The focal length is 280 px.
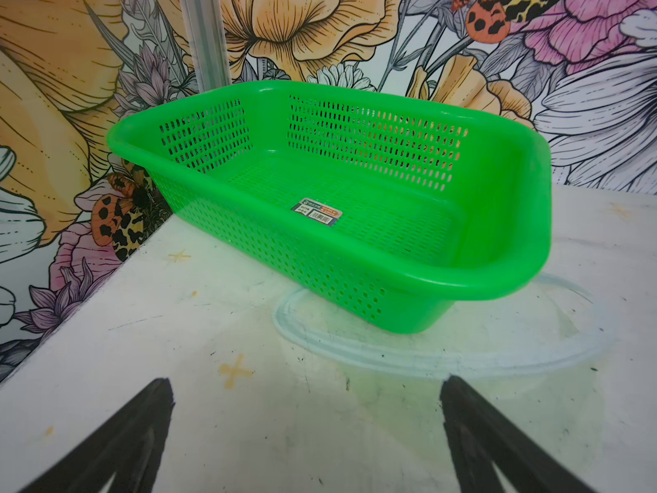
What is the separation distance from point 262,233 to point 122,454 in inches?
6.05

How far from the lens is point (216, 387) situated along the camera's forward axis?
0.184m

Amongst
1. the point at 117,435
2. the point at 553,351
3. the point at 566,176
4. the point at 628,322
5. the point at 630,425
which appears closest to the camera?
the point at 117,435

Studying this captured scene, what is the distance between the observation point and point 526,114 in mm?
394

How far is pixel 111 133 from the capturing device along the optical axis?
241mm

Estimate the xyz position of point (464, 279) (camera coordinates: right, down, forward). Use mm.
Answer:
(61, 14, 132)

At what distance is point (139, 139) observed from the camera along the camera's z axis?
26.9 cm

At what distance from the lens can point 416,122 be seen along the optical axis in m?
0.329

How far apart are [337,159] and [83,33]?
0.977 feet

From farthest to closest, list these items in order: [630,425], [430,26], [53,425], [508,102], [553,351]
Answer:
1. [508,102]
2. [430,26]
3. [553,351]
4. [630,425]
5. [53,425]

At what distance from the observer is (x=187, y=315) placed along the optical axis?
22.2 centimetres

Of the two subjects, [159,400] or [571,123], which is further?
[571,123]

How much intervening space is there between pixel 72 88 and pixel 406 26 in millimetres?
382

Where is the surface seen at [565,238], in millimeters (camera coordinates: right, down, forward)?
(253, -8, 317)

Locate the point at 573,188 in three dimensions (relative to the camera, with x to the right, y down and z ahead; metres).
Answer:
(0.329, -0.074, 0.398)

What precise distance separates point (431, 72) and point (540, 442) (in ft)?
1.281

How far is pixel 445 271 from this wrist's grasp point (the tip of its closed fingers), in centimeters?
8.3

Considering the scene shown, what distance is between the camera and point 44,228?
23.0 centimetres

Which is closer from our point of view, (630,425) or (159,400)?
(159,400)

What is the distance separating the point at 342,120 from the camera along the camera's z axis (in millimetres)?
373

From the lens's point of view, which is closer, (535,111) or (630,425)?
(630,425)

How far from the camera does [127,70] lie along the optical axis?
285mm

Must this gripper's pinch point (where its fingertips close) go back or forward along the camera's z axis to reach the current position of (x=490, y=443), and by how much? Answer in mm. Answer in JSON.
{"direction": "back", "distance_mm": 19}

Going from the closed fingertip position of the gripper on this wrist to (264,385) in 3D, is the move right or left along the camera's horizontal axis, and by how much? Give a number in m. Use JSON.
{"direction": "left", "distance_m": 0.036}

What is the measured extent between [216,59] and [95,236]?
0.294 meters

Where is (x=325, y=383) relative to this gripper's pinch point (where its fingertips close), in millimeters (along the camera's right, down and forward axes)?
(5, 39, 96)

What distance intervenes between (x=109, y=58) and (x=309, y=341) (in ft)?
1.080
